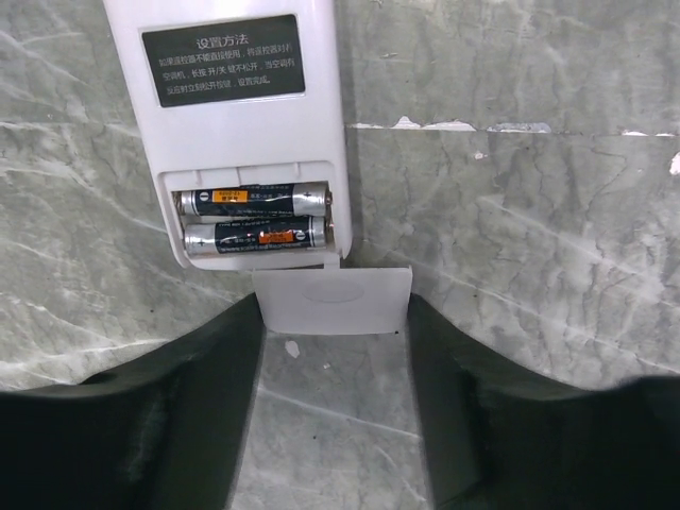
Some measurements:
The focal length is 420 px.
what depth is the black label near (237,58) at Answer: 99 millimetres.
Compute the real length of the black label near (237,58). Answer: 36 millimetres.
